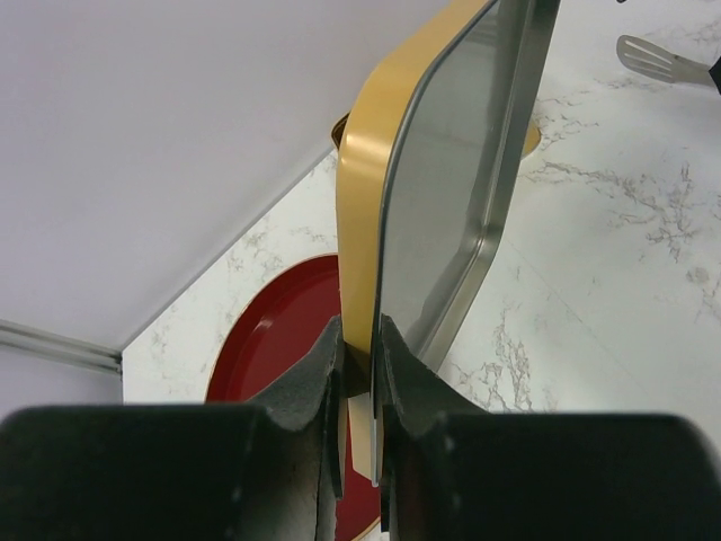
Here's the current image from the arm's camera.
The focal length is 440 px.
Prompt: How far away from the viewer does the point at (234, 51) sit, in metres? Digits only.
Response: 0.522

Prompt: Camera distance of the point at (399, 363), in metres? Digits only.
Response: 0.101

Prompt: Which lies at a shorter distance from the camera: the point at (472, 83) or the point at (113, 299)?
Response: point at (472, 83)

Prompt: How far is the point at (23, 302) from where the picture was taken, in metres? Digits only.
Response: 0.644

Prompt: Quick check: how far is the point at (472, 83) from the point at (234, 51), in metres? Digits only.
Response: 0.447

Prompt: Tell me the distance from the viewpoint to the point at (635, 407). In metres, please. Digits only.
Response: 0.303

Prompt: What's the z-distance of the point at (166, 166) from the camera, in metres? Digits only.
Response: 0.589

